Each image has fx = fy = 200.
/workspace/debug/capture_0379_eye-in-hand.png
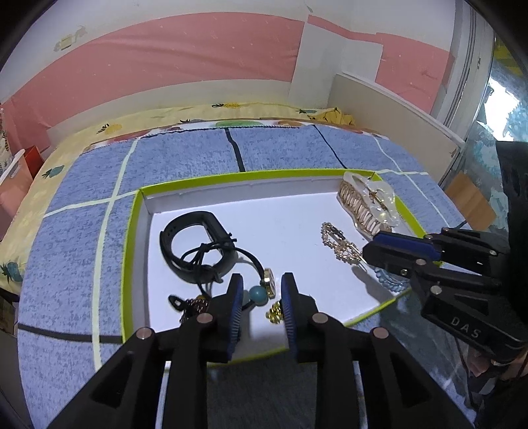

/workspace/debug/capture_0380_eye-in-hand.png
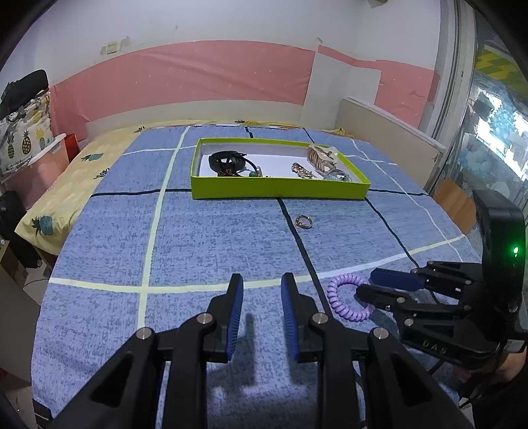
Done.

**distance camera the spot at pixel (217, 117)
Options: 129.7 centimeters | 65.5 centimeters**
129.7 centimeters

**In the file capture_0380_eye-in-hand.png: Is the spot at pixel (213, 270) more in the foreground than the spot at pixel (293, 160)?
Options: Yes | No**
Yes

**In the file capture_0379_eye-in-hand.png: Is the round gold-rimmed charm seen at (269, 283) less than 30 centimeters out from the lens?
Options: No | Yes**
Yes

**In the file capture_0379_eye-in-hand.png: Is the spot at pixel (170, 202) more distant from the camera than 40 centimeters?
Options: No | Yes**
No

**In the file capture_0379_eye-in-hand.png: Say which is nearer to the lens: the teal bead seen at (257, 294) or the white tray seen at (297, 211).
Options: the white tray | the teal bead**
the teal bead

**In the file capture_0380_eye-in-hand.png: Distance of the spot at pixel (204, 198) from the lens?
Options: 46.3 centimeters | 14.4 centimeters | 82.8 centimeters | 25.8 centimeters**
25.8 centimeters

